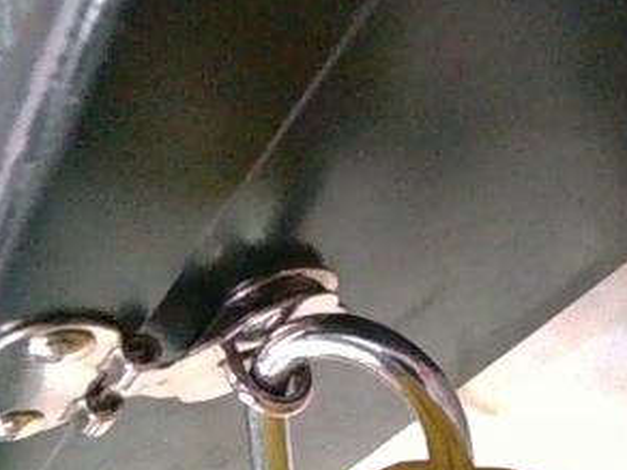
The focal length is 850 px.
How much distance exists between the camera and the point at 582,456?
4.90 inches

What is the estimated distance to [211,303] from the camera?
0.083m

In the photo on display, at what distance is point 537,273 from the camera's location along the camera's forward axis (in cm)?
11.0

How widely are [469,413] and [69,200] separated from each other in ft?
0.329

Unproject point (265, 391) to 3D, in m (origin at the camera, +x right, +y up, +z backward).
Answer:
(-0.005, -0.016, -0.089)

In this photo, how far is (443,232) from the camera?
0.088 m

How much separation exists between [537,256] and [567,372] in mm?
31

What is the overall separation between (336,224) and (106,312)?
0.069ft

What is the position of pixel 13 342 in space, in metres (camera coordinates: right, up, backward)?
(-0.024, -0.009, -0.073)

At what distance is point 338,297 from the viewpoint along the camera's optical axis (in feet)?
0.291

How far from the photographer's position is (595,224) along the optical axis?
10.1 centimetres

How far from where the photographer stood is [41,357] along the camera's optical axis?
0.248ft

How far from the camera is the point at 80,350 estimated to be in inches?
3.04
